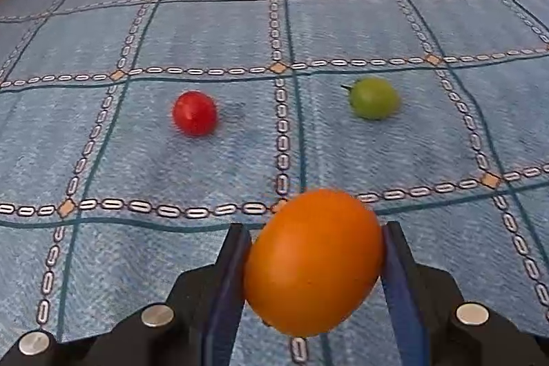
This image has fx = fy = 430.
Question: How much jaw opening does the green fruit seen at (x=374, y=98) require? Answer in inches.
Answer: 1.2 in

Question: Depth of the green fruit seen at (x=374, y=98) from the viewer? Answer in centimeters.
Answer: 26.8 cm

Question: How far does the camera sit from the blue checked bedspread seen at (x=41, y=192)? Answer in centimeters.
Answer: 21.7 cm

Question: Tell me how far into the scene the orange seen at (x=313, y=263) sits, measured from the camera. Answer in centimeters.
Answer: 9.9 cm

